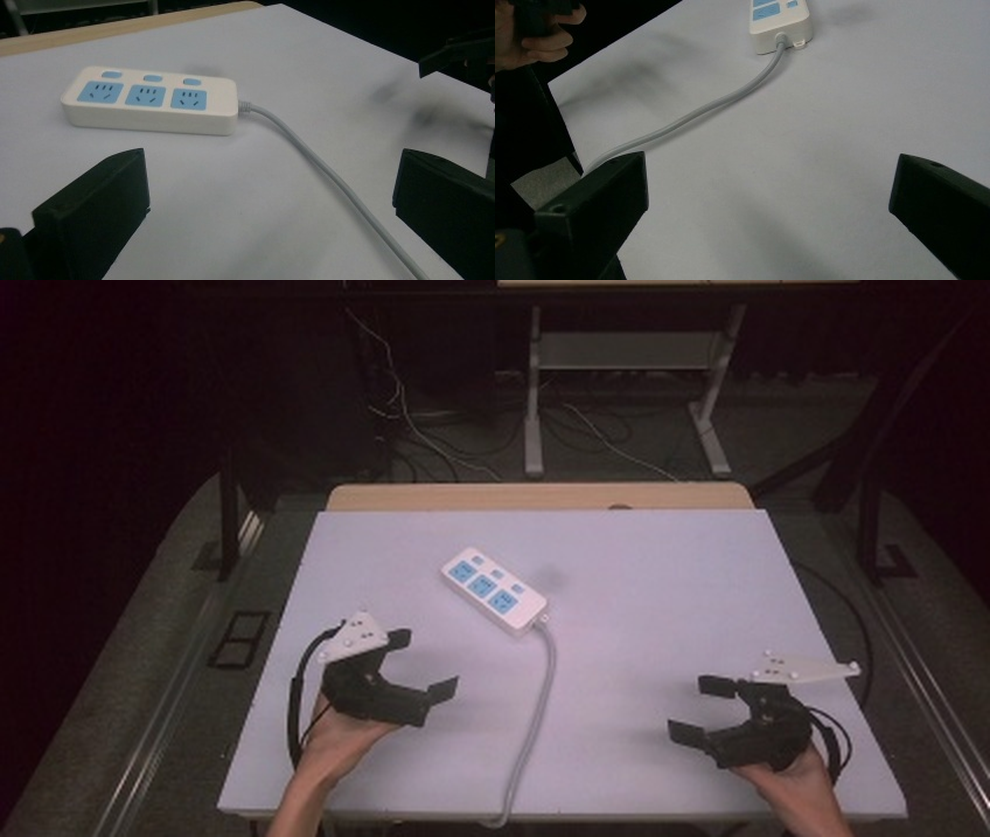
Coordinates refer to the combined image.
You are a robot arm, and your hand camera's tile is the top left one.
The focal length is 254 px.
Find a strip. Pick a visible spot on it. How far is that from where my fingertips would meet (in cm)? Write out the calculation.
Where the fingertips would meet: pixel (269, 157), depth ≈ 11.4 cm
Strip: pixel (150, 101), depth ≈ 24.9 cm
Forward = object depth − fingertip depth = 24.9 − 11.4 = 13.5 cm
Right of the fingertips ≈ -10.6 cm
Down from the fingertips ≈ -4.6 cm
Straight-line distance = √(forward² + right² + down²) = √(13.5² + (-10.6)² + (-4.6)²) = 17.8 cm
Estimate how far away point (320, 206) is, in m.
0.23
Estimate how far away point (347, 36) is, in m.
0.54
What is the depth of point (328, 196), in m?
0.24
